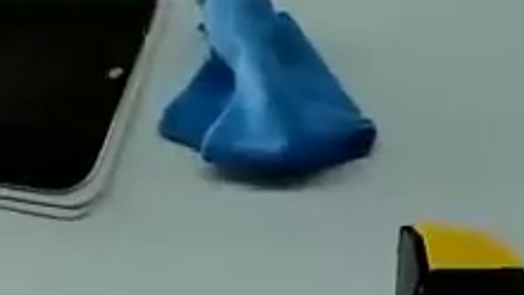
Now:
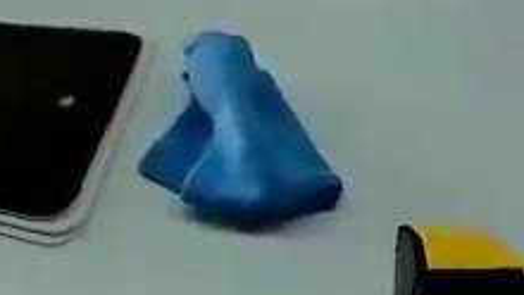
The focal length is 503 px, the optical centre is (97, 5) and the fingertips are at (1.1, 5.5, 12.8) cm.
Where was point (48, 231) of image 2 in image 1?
[67, 205]
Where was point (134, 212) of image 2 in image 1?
[157, 176]
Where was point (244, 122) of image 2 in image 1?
[263, 71]
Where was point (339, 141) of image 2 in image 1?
[368, 81]
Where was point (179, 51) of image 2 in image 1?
[193, 2]
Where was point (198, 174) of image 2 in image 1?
[219, 131]
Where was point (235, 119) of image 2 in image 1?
[254, 68]
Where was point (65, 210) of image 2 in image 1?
[83, 181]
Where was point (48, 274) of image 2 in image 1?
[67, 249]
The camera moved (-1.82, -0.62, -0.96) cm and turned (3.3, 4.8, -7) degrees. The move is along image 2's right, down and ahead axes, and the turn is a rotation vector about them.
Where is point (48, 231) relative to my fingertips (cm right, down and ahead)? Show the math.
Same point in image 1: (67, 205)
Lens distortion: large, but it has little effect on this depth
Corrected for the turn = (67, 205) rotated by (-3.3, -4.8, 7) degrees = (-4, 234)
Shift in x = -4 - 48 = -52 px
Pixels from centre = -4 - 97 = -101 px
Depth = (focal length * move right - pixels from centre * move ahead) / shift = (503 * (-1.82) - (-101) * (-0.96)) / (-52) = (-915.46 - 96.96) / (-52) = -1012.42 / (-52) = 19.5 cm
Right of the camera: about -2.0 cm
Down from the camera: about 9.5 cm
From the fingertips = (right, down, depth) - fingertips = (-2.0, 9.5, 19.5) - (1.1, 5.5, 12.8) = (-3.1, 4.0, 6.7) cm
If I closed now, would that point be between the fingertips? no
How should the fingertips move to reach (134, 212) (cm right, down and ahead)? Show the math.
Same point in image 1: (157, 176)
Lens distortion: large, but it has little effect on this depth
Corrected for the turn = (157, 176) rotated by (-3.3, -4.8, 7) degrees = (92, 212)
Shift in x = 92 - 134 = -42 px
Pixels from centre = 92 - 97 = -5 px
Depth = (focal length * move right - pixels from centre * move ahead) / shift = (503 * (-1.82) - (-5) * (-0.96)) / (-42) = (-915.46 - 4.8) / (-42) = -920.26 / (-42) = 21.9 cm
Right of the camera: about 1.7 cm
Down from the camera: about 9.7 cm
From the fingertips = (right, down, depth) - fingertips = (1.7, 9.7, 21.9) - (1.1, 5.5, 12.8) = (0.6, 4.2, 9.1) cm
If I closed now, would that point be between the fingertips? no
